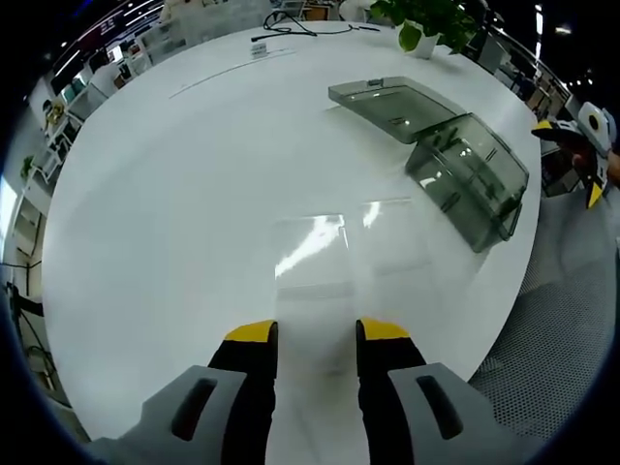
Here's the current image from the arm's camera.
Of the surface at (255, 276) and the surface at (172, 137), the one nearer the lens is the surface at (255, 276).
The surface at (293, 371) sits 112 millimeters from the camera.
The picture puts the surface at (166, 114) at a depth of 226 millimeters.
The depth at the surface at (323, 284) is 138 millimeters.
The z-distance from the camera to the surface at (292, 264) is 142 millimeters.
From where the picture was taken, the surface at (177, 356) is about 107 millimeters away.
